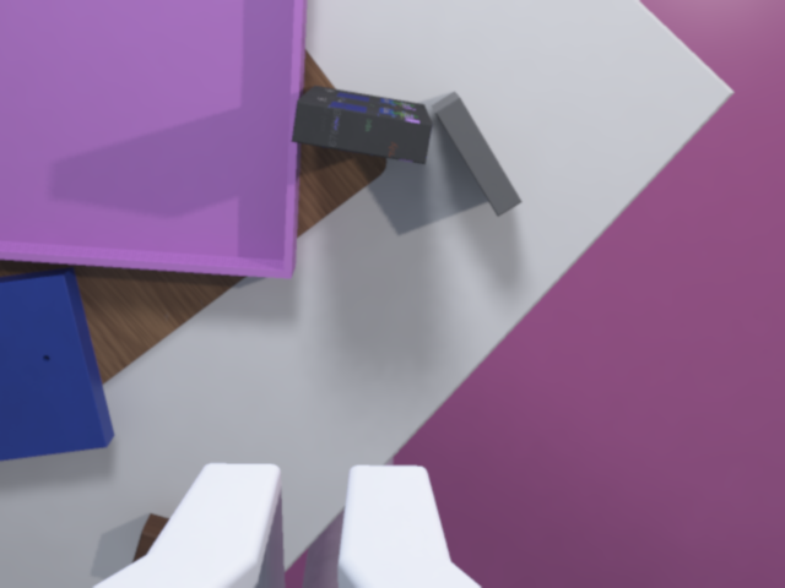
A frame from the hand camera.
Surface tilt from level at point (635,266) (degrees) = 0
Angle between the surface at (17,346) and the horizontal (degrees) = 0
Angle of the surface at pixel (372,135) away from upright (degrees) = 90
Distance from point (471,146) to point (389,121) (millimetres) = 80
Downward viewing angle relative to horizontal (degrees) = 73
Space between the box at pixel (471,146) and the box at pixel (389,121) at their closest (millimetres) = 4
